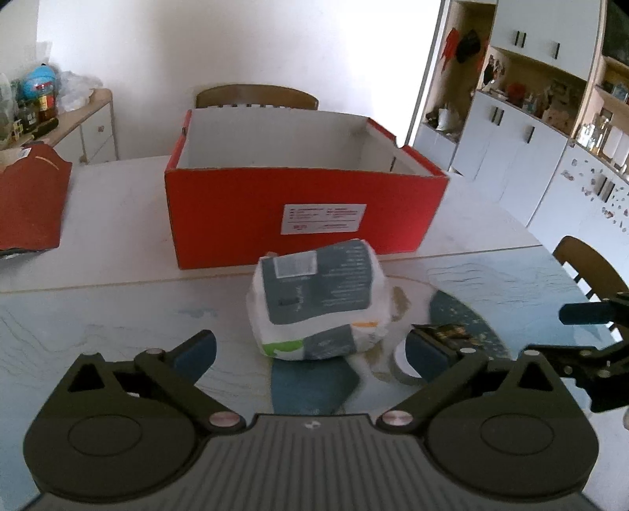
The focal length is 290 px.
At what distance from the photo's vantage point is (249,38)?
0.821 m

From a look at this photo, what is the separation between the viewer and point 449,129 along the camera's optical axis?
249.1 cm

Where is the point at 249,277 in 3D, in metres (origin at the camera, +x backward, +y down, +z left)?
(-0.286, 0.016, 0.060)

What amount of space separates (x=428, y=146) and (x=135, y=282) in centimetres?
305.5

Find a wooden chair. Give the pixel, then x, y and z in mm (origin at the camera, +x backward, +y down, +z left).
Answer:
(256, 96), at (-964, -617, 205)

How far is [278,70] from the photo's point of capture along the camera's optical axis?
942 mm

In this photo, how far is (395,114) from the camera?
1.191 meters

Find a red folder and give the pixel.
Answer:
(29, 200)

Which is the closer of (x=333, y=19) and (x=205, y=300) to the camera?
(x=205, y=300)

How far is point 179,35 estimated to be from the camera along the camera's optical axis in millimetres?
731

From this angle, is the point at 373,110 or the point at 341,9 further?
the point at 373,110

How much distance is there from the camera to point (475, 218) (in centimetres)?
46.7

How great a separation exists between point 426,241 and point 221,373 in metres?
0.308

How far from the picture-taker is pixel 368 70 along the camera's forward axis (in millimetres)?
1018

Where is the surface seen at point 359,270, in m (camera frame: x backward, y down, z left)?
(-0.238, 0.007, -0.040)

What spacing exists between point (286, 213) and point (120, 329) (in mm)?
183

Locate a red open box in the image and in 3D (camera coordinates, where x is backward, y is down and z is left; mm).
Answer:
(302, 212), at (-266, -45, 7)

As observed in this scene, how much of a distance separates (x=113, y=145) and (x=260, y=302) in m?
1.100

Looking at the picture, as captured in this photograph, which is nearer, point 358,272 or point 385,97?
point 358,272

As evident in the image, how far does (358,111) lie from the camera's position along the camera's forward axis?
1.144 metres
